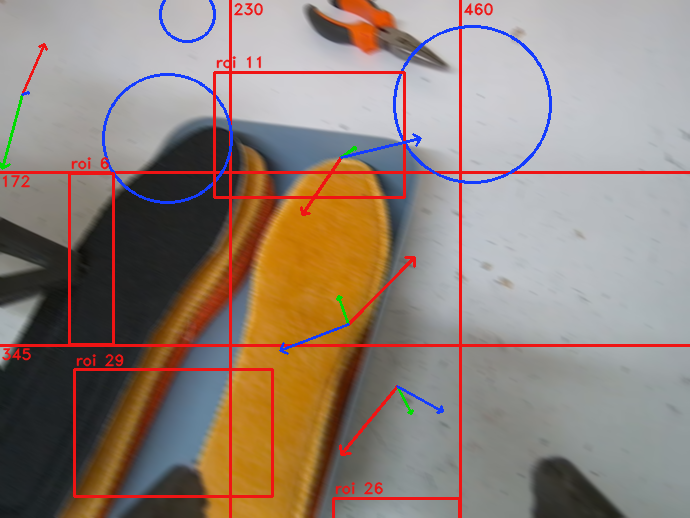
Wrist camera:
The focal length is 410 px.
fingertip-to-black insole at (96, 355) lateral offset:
Left by 15 centimeters.
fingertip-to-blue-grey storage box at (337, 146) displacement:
Left by 2 centimeters, then up by 3 centimeters, then forward by 22 centimeters.
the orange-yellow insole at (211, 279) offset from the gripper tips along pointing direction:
15 centimeters.
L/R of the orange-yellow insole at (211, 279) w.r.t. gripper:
Left.
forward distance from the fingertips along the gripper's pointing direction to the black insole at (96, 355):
11 centimeters.
